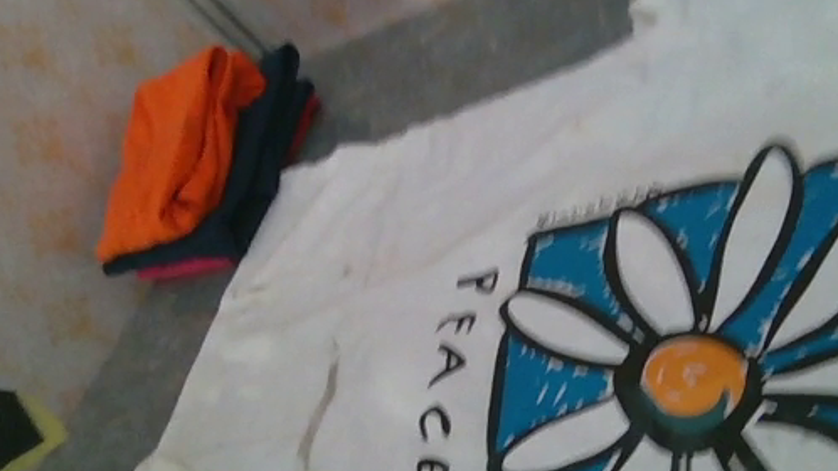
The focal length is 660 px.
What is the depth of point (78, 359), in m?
0.704
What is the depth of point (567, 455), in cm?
29.6
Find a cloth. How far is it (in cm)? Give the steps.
Pixel: (179, 135)
Opposite edges: (137, 250), (216, 48)
Apparent span = sqrt((216 - 137)^2 + (250 - 48)^2) = 217 px
Real span ≈ 20.4 cm
Depth = focal length * real span / apparent span = 660 * 20.4 / 217 = 62.0 cm
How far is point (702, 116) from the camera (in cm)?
36.0
